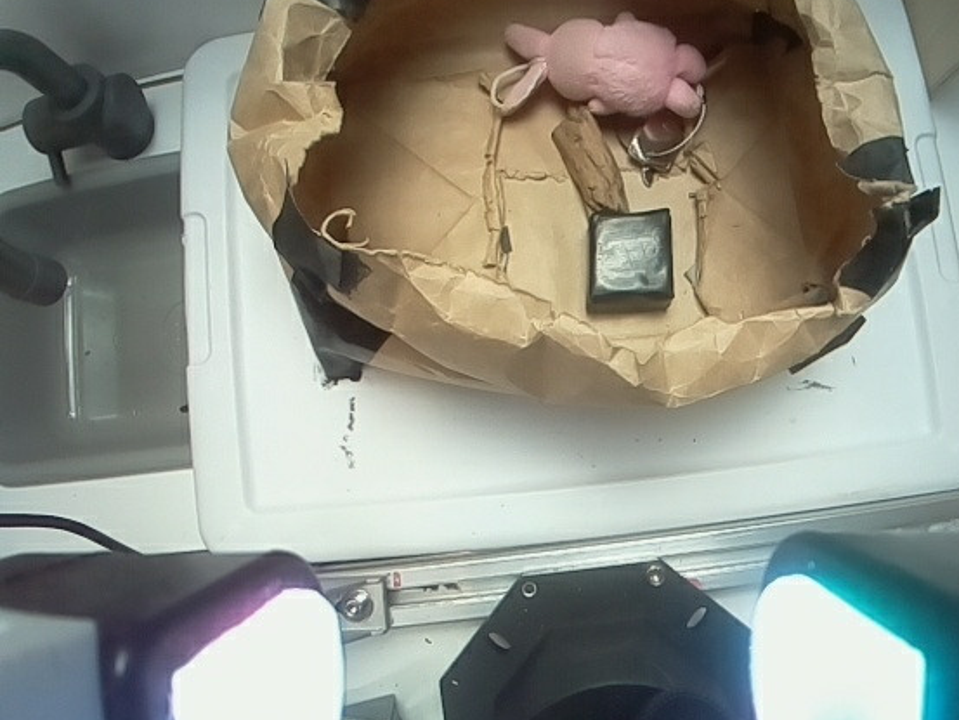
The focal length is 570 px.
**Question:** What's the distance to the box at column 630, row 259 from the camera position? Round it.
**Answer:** 28 centimeters, roughly.

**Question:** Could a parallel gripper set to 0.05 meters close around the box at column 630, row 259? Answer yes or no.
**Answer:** yes

